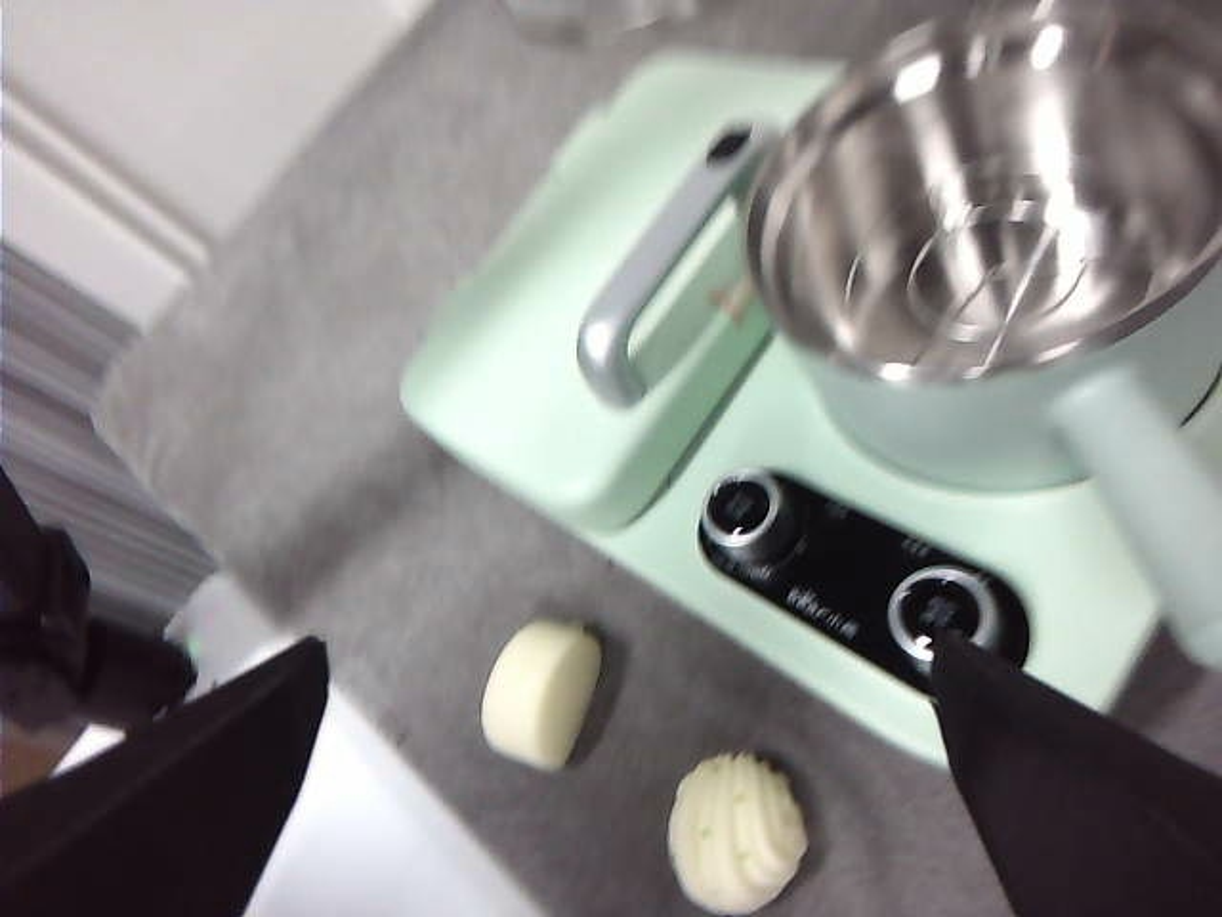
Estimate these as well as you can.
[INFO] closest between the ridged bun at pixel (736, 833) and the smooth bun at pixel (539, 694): the ridged bun
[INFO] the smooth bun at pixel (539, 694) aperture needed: 5 centimeters
